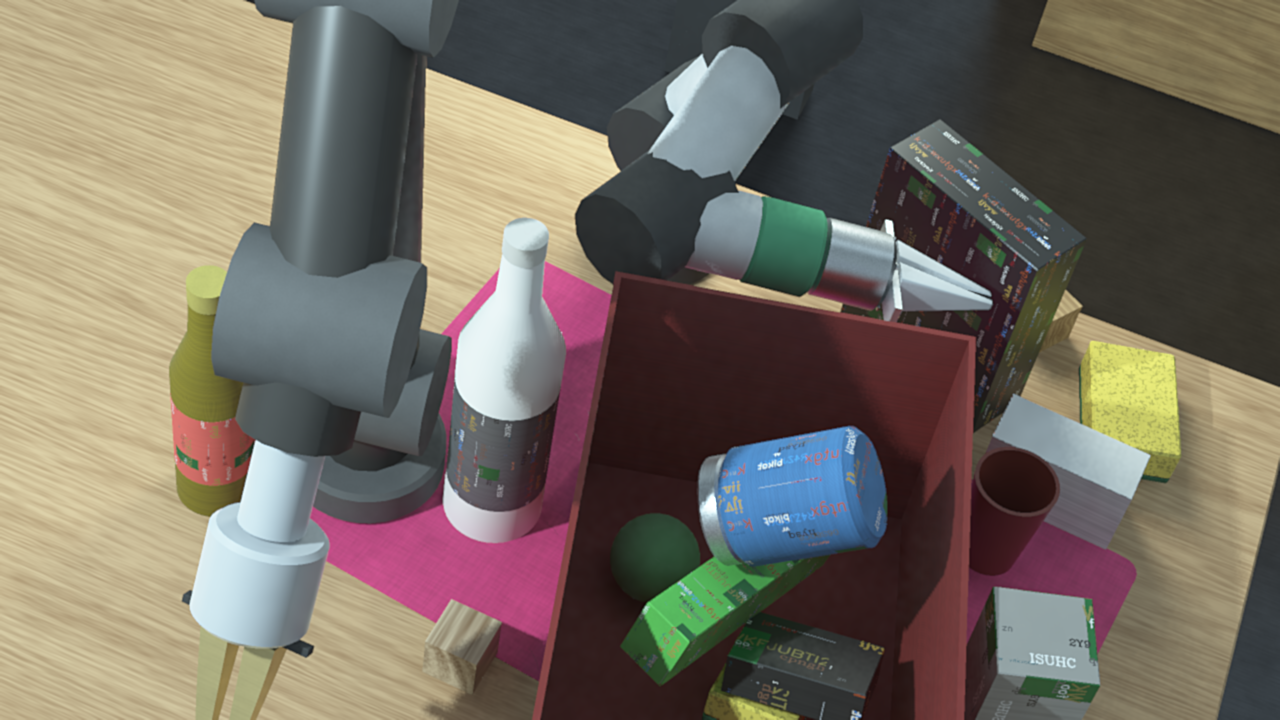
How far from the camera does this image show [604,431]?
1.627 meters

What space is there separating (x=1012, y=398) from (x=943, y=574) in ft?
0.924

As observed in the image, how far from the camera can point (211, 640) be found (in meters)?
1.288

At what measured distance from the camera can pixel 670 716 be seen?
4.988 ft

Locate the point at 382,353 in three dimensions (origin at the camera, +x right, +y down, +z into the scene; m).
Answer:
(-0.143, -0.004, 1.172)

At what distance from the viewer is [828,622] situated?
62.61 inches

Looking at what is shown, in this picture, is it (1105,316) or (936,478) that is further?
(1105,316)

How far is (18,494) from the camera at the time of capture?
1.576 m

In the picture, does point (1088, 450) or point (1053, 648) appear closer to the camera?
point (1053, 648)

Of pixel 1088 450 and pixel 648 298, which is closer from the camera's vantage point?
pixel 648 298

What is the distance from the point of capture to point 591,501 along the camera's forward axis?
5.363 feet

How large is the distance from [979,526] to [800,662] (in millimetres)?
243

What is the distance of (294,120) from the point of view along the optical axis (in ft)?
3.864

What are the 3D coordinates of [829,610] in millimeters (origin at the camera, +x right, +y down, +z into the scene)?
(143, 189, 1597)

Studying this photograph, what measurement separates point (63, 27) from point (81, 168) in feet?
0.592

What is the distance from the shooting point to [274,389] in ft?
3.932

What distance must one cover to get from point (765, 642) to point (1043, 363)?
1.562 feet
